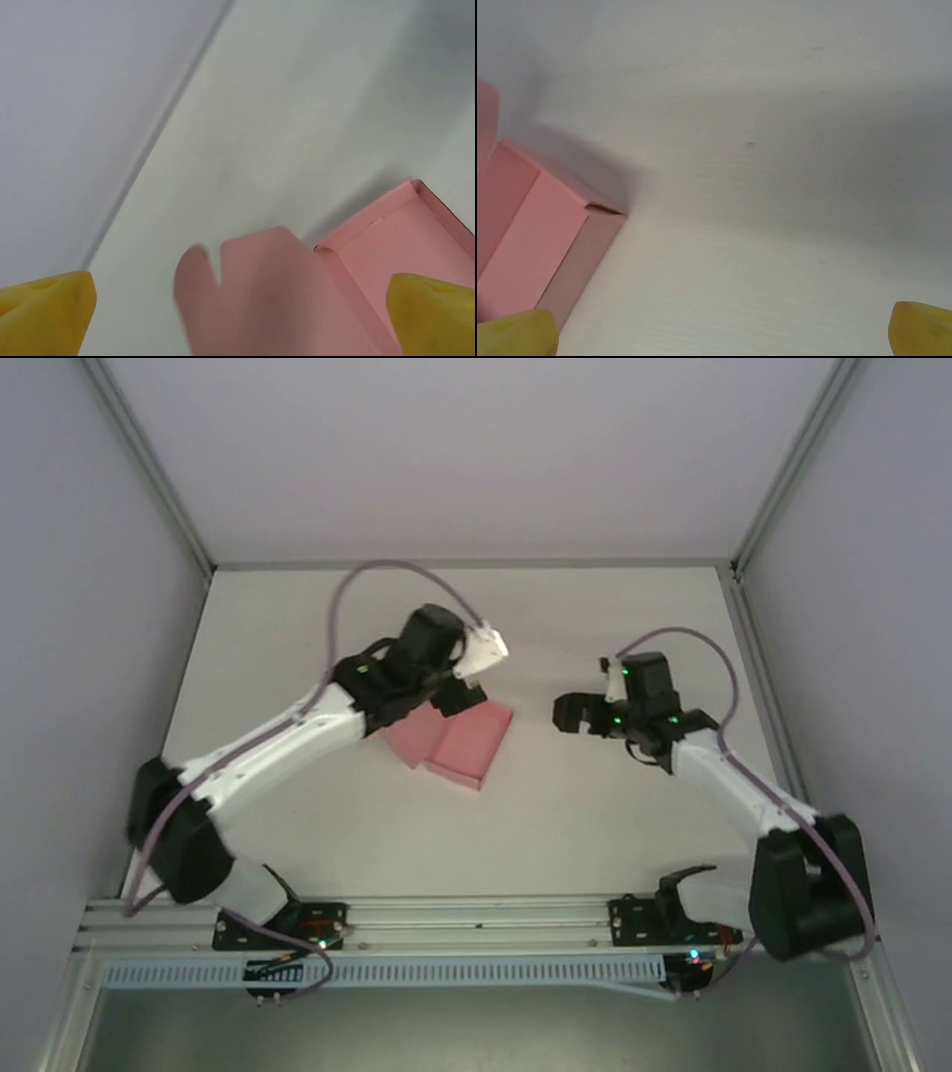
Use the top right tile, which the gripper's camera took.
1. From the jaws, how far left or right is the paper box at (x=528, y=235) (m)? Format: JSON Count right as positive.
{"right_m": -0.151}
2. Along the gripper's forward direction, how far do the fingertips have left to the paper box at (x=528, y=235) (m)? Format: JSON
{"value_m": 0.152}
